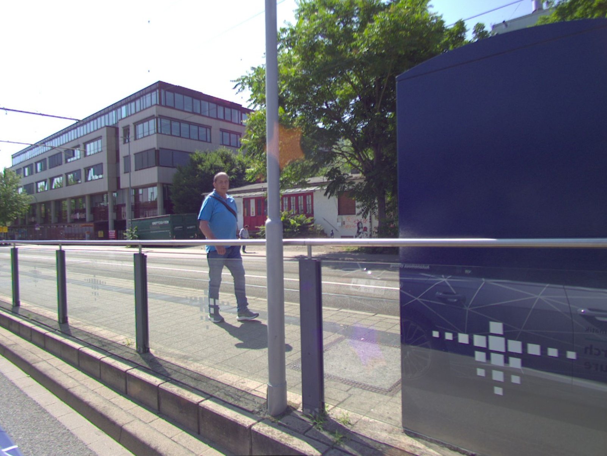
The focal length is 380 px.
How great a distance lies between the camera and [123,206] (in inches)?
1895

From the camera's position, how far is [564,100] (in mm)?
1639

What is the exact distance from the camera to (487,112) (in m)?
1.79

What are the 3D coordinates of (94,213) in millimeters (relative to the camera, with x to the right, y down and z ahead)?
(-30595, -2031, 53563)

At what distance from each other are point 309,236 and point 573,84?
54.9 inches

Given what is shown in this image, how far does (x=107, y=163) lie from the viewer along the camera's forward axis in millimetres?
48356

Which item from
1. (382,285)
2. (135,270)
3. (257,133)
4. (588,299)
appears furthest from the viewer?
(135,270)

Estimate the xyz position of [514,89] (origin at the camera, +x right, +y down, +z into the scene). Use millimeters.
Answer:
(918, -588, 1717)

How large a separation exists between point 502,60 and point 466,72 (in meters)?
0.16

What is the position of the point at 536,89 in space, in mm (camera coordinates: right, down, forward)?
(987, -572, 1678)

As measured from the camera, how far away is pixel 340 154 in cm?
1982

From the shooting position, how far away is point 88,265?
1511cm

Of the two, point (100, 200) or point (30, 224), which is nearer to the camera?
point (100, 200)

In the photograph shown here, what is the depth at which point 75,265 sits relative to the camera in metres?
15.4

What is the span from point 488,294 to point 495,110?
5.76 meters

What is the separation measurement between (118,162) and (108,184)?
3.19 meters

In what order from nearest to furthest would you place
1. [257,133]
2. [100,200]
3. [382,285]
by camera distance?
1. [257,133]
2. [382,285]
3. [100,200]

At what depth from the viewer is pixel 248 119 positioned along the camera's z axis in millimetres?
2126

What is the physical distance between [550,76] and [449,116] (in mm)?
412

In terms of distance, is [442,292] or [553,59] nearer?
[553,59]

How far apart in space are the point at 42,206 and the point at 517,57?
8301 centimetres

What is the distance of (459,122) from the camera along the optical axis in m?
1.88

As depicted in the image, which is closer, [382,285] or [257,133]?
[257,133]
